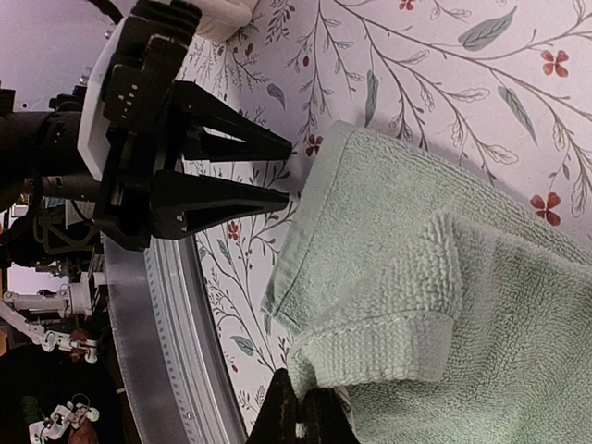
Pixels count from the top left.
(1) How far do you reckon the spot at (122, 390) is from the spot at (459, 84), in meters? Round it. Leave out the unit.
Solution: 1.11
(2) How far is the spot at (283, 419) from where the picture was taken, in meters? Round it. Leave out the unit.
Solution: 0.07
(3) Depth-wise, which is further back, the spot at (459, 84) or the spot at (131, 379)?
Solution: spot at (131, 379)
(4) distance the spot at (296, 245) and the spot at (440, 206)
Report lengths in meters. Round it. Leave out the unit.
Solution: 0.09
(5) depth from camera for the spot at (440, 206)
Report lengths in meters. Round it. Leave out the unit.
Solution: 0.12
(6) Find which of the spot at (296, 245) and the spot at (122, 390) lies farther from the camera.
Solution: spot at (122, 390)
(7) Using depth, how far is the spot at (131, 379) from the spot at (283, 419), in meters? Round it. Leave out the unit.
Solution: 0.67
